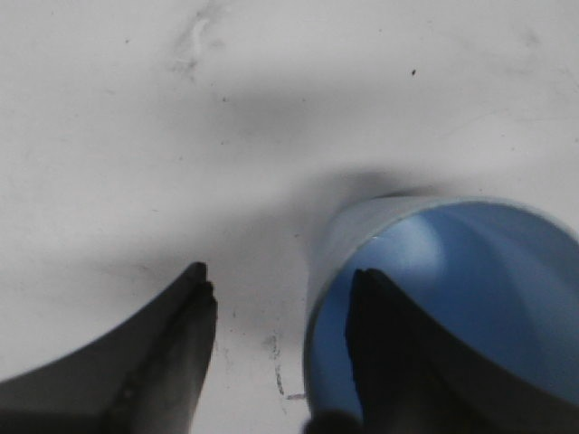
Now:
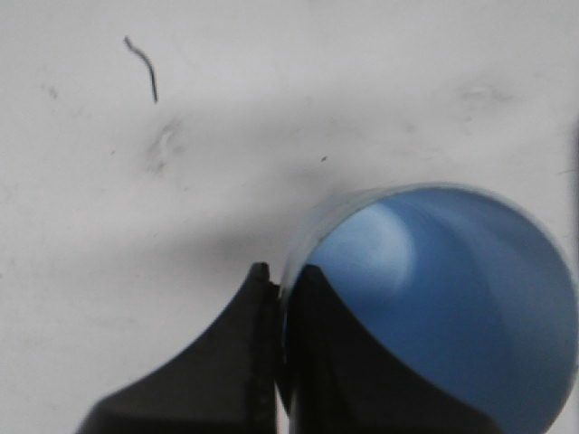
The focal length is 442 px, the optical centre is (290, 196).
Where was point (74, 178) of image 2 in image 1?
[74, 72]
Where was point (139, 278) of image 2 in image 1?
[155, 213]
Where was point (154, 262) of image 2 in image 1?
[175, 194]
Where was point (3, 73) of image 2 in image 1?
out of view
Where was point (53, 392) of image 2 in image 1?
[35, 354]
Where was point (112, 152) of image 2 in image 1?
[127, 40]
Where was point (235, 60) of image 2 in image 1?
out of view
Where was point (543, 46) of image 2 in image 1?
out of view
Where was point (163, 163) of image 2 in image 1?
[194, 61]
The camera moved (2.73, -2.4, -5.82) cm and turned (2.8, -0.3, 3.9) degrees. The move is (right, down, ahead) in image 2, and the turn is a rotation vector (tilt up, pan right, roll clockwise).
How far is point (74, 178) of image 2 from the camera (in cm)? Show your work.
In image 1: (74, 72)
Lens distortion: small
Corrected for the turn = (74, 72) rotated by (-2.8, 0.3, -3.9) degrees = (72, 110)
Disparity in y = 110 - 178 = -68 px
Pixels from centre = 110 - 196 = -86 px
Depth = (focal length * move down - pixels from centre * move ahead) / disparity = (442 * (-2.4) - (-86) * (-5.82)) / (-68) = (-1060.8 - 500.52) / (-68) = -1561.32 / (-68) = 23.0 cm
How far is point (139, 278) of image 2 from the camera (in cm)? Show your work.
In image 1: (155, 213)
Lens distortion: small
Corrected for the turn = (155, 213) rotated by (-2.8, 0.3, -3.9) degrees = (159, 244)
Disparity in y = 244 - 278 = -34 px
Pixels from centre = 244 - 196 = 48 px
Depth = (focal length * move down - pixels from centre * move ahead) / disparity = (442 * (-2.4) - 48 * (-5.82)) / (-34) = (-1060.8 - (-279.36)) / (-34) = -781.44 / (-34) = 23.0 cm
